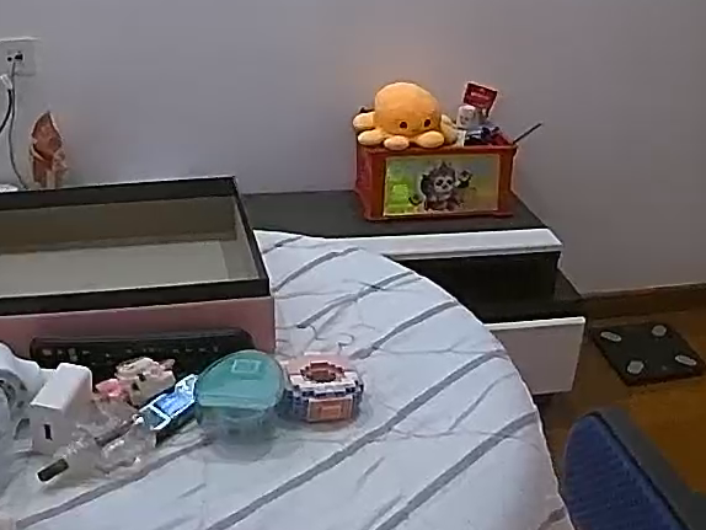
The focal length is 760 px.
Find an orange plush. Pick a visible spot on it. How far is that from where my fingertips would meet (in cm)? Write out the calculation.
Where the fingertips would meet: pixel (249, 409), depth ≈ 12.9 cm
Orange plush: pixel (404, 114), depth ≈ 151.7 cm
Ahead = object depth − fingertip depth = 151.7 − 12.9 = 138.8 cm
Right of the fingertips ≈ 32.6 cm
Down from the fingertips ≈ -21.1 cm
Distance = √(ahead² + right² + down²) = √(138.8² + 32.6² + (-21.1)²) = 144.1 cm
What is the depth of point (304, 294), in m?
0.610
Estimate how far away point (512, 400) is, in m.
0.462
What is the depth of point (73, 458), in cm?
40.4
